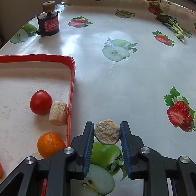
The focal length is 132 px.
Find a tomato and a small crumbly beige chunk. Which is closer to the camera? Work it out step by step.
Tomato: at (41, 102), depth ≈ 16.2 cm
Small crumbly beige chunk: at (107, 132), depth ≈ 11.6 cm
Comparison: 11.6 < 16.2
Answer: small crumbly beige chunk
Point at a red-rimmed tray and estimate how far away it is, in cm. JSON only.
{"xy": [72, 79], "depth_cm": 19.5}
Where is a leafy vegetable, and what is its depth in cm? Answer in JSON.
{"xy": [174, 26], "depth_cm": 41.7}
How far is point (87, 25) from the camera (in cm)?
36.2
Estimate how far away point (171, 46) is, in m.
0.346
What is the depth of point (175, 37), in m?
0.391
